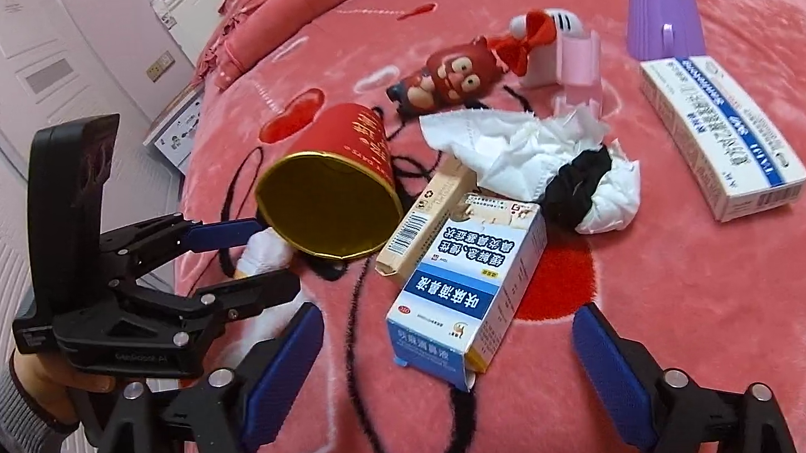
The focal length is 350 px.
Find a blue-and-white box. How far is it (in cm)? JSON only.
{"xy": [473, 284], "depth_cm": 12.2}
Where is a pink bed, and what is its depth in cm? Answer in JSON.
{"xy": [696, 339], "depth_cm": 9.9}
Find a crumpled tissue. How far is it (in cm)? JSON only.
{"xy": [518, 150], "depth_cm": 13.7}
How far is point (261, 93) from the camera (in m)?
0.44
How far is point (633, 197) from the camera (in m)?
0.13
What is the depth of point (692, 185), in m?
0.14
